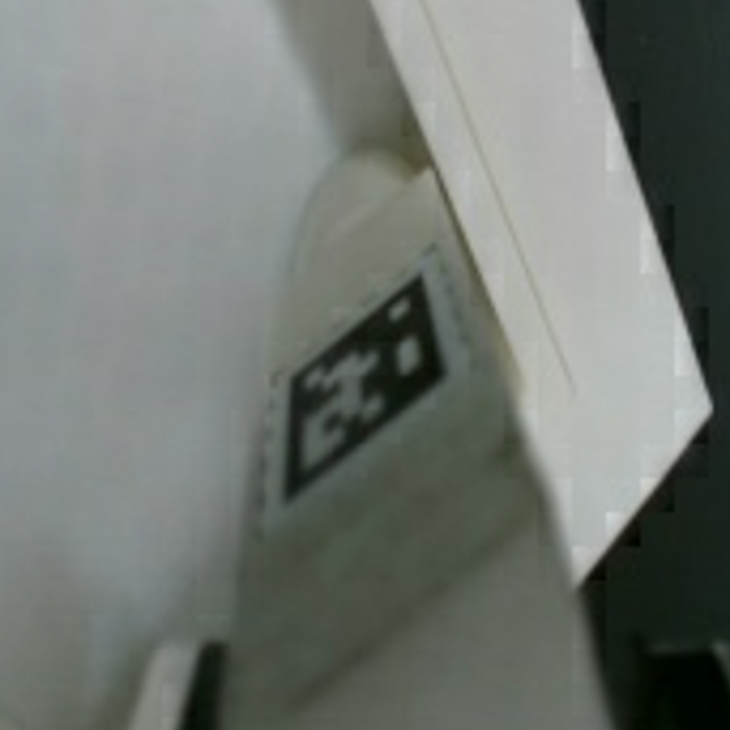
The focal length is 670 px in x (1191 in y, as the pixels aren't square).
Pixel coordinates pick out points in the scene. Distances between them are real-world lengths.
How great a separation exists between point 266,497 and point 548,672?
37 mm

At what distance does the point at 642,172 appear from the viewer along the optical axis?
145mm

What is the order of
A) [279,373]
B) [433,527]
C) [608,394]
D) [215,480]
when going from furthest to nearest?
1. [215,480]
2. [608,394]
3. [279,373]
4. [433,527]

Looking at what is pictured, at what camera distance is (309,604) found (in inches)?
2.69

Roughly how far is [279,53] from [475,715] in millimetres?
94

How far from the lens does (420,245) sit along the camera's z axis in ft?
0.322

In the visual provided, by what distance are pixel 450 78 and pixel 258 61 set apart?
4.3cm

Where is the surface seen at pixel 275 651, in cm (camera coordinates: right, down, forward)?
(-0.9, 1.6, 6.8)

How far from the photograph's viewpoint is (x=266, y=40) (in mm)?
134

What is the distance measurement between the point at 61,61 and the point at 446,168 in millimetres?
75

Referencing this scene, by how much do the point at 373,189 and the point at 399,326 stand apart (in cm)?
4.0

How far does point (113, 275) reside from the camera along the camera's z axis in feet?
0.466

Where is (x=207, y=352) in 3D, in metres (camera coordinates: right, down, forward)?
(-0.034, -0.002, 0.147)

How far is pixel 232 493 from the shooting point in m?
0.154

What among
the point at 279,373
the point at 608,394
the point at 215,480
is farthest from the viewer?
the point at 215,480

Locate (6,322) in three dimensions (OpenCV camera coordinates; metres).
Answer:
(-0.073, -0.005, 0.142)

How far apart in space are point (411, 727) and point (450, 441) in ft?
0.054

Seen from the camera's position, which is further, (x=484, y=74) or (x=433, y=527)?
(x=484, y=74)

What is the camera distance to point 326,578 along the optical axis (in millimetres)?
69

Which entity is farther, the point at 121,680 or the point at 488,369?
the point at 121,680

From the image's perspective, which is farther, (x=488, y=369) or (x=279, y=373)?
(x=279, y=373)

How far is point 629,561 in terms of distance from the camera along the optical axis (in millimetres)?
166

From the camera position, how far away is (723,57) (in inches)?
5.56
